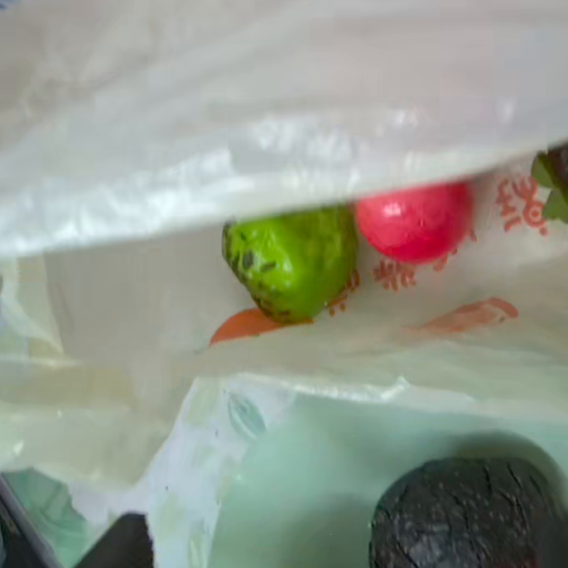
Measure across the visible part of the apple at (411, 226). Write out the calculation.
True size: about 5.4 cm
Opposite edges: (362, 235), (472, 217)
Size in pixels = sqrt((472 - 362)^2 + (235 - 217)^2) = 111 px
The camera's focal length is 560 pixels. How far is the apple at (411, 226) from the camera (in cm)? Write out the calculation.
Distance = focal length * true size / size in pixels = 560 * 5.4 / 111 = 27.2 cm
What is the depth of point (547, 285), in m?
0.274
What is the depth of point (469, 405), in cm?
19.3
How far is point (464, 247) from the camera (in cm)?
29.9
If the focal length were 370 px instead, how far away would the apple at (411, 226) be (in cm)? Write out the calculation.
Distance = focal length * true size / size in pixels = 370 * 5.4 / 111 = 18.0 cm
